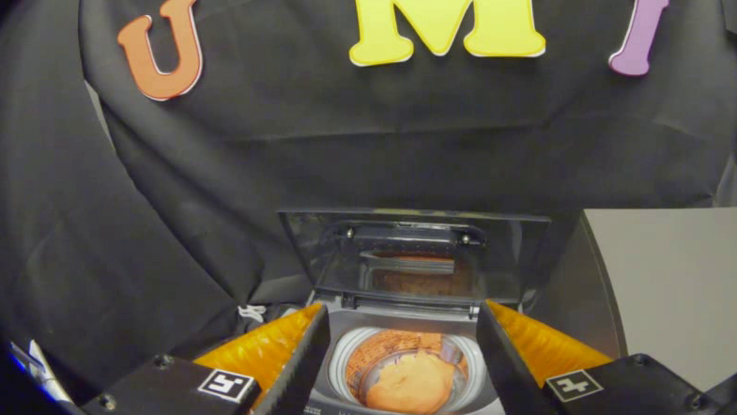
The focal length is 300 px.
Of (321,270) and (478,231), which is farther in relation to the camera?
(321,270)

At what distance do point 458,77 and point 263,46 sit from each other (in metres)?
0.41

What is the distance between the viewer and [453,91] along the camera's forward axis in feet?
1.76

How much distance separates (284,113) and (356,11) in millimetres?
310

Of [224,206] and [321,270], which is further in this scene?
[224,206]

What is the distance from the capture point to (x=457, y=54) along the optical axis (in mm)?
470

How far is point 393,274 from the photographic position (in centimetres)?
43.9

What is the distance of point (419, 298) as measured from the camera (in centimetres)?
46.8

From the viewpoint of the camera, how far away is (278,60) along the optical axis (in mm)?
544

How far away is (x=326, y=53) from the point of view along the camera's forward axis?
514mm

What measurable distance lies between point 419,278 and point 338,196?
454 mm

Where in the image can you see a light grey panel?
(691, 290)

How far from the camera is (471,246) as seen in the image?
0.36 m

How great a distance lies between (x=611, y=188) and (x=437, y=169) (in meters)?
0.51

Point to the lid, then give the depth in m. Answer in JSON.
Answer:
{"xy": [414, 253], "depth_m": 0.390}

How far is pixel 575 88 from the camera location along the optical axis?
18.57 inches

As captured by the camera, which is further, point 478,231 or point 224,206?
point 224,206

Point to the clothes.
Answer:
(409, 382)

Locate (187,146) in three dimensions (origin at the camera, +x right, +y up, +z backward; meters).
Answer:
(-0.554, 0.198, -0.773)

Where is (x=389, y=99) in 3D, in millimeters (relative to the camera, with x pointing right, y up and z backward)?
(37, 249, -577)
